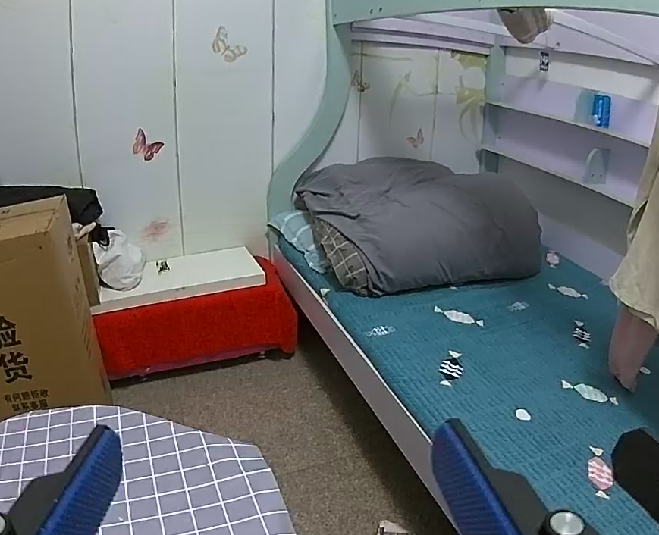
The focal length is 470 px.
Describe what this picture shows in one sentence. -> A bedroom with a bunk bed holding a folded quilt, a low bench with a red cover, a cardboard box, and a checked cloth in the foreground, with a person's leg at the right edge.
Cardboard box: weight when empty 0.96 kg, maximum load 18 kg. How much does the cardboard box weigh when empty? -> 0.96 kg
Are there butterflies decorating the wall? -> Yes, there are several.
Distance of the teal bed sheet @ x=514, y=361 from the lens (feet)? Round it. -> 4 feet
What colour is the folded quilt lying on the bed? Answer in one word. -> Grey
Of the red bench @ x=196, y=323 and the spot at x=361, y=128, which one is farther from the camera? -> the spot at x=361, y=128
